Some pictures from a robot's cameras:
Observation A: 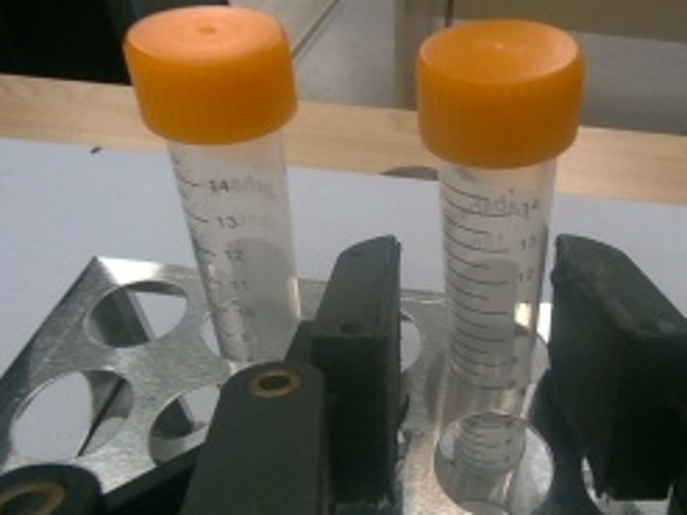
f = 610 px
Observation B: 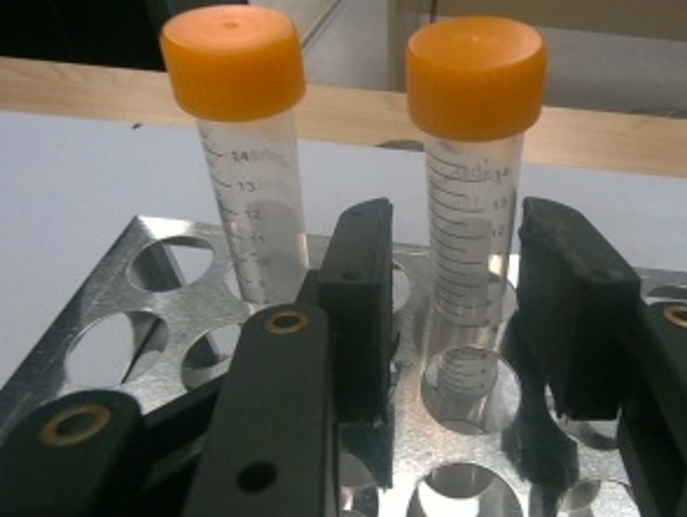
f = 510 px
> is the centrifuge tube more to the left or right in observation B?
right
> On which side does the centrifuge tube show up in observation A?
right
